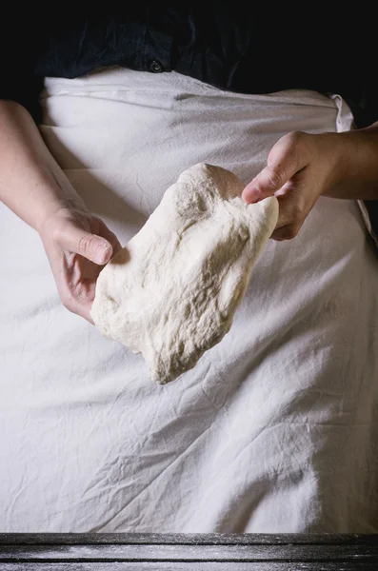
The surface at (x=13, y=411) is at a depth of 45 in.
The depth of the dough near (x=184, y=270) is 35 in.
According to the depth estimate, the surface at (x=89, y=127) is 44 in from the camera.
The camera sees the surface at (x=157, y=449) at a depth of 43 in.
